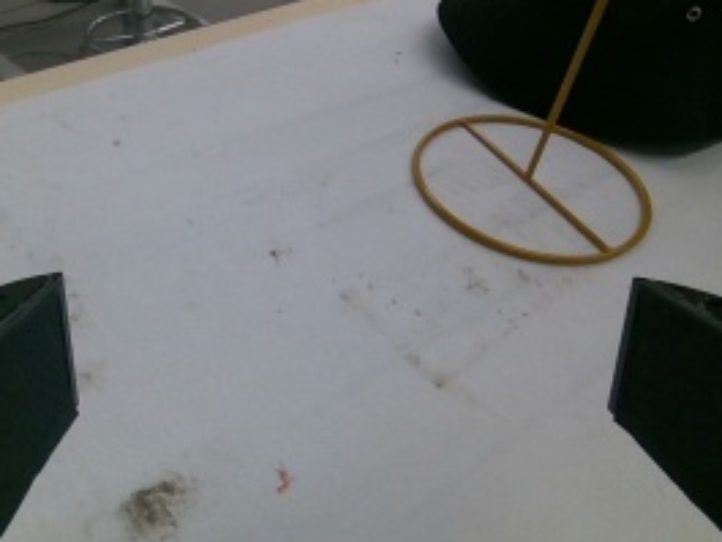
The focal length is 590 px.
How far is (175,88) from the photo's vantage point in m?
0.461

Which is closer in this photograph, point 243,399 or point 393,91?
point 243,399

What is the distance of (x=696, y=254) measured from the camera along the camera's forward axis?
1.303ft

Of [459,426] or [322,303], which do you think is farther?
[322,303]

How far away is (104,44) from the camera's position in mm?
1627

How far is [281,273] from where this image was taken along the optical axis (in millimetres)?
337

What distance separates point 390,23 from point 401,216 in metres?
0.291

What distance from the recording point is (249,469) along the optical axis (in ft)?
0.834

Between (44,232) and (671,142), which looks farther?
(671,142)

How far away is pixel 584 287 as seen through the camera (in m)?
0.362

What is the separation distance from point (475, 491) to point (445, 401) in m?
0.045

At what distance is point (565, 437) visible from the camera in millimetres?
290

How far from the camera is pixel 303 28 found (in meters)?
0.559

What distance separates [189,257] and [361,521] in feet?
0.572

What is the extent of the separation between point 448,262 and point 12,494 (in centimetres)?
30.9

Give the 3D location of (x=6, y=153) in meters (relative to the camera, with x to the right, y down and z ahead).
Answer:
(-0.245, -0.081, 0.380)

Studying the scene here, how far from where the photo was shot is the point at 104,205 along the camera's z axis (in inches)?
14.05

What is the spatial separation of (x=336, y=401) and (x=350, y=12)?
44.8 centimetres

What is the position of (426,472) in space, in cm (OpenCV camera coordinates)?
(2.8, 8.9, 26.6)

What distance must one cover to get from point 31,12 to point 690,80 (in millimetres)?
2136

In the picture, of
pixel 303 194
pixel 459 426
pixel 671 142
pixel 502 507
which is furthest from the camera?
pixel 671 142

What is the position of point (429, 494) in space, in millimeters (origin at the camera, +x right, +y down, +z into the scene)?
(28, 96, 260)

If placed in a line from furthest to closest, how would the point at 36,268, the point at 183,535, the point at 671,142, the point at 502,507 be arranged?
the point at 671,142 > the point at 36,268 > the point at 502,507 > the point at 183,535
